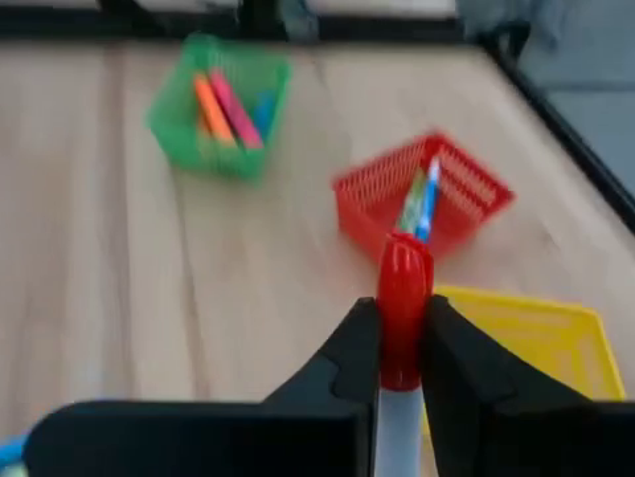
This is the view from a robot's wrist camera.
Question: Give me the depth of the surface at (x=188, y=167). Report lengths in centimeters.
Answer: It's roughly 42.2 cm from the lens.

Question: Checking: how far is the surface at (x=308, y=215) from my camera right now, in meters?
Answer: 0.417 m or so.

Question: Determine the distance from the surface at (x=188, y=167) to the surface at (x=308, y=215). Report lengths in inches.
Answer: About 4.9 in apart.

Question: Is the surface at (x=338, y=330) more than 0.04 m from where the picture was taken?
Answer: Yes

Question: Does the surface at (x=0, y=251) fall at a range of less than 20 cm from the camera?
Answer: No

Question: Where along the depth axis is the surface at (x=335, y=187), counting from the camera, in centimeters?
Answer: 37.2 cm from the camera.

